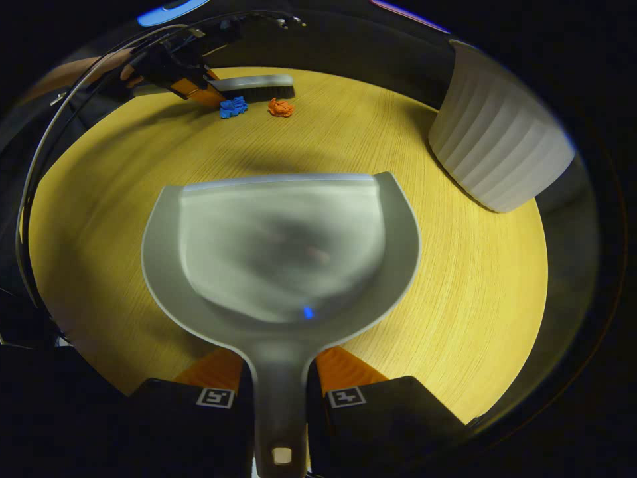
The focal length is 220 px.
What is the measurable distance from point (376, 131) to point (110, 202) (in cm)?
37.9

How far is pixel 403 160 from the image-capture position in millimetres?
240

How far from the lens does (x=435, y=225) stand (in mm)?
201

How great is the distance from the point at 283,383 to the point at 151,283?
11.1 cm

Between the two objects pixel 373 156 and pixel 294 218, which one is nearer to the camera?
pixel 294 218

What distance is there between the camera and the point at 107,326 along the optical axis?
11.4cm

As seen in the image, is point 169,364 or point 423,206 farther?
point 423,206

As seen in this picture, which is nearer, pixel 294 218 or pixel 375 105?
pixel 294 218

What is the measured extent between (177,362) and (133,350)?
0.054 meters

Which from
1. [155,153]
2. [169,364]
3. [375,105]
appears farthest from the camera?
[375,105]

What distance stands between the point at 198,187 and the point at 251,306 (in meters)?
0.132

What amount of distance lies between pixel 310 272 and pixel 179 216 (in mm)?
132

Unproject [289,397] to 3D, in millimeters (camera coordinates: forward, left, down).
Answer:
(78, 9, 90)

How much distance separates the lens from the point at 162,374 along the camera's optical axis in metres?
0.112

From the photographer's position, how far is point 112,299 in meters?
0.127

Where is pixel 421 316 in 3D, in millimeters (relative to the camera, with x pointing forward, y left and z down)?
(159, -93, 74)

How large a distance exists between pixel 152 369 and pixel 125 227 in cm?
17.4

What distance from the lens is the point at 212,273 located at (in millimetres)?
150

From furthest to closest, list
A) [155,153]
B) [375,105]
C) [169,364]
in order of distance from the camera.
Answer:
[375,105] > [155,153] > [169,364]

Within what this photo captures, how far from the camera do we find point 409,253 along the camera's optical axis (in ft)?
0.451

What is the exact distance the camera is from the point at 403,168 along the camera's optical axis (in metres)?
0.232

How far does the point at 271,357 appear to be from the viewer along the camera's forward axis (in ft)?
0.335

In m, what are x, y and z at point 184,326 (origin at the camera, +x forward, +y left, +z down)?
(0.096, 0.076, 0.059)
